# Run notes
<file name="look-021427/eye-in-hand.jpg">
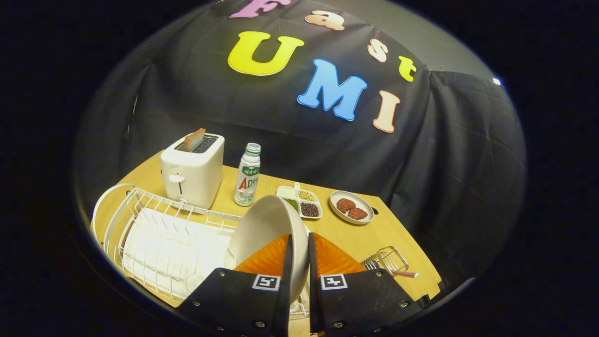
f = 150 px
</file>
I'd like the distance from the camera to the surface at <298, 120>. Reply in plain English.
I'd say 27.2 in.
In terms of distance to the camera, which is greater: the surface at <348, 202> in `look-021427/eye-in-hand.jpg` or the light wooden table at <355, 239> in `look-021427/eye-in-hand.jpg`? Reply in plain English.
The farther one is the surface at <348, 202> in `look-021427/eye-in-hand.jpg`.
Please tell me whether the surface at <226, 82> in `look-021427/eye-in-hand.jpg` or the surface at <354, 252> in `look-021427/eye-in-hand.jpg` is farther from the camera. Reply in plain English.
The surface at <226, 82> in `look-021427/eye-in-hand.jpg` is further.
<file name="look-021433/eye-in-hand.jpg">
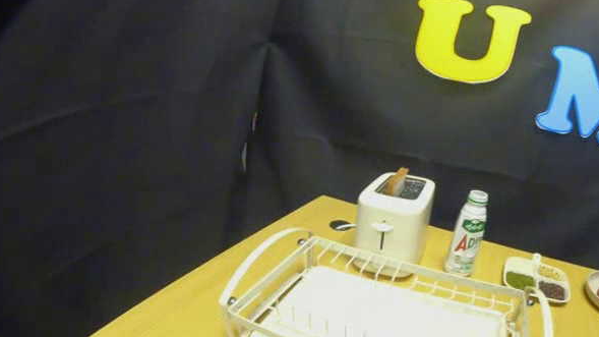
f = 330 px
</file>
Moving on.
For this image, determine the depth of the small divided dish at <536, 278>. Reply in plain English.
Estimated at 20.3 in.
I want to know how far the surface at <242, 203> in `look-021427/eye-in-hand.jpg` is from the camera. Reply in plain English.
About 15.3 in.
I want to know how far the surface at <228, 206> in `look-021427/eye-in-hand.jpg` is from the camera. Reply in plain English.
Estimated at 14.6 in.
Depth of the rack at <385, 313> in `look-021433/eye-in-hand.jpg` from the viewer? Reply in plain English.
Around 17.9 in.
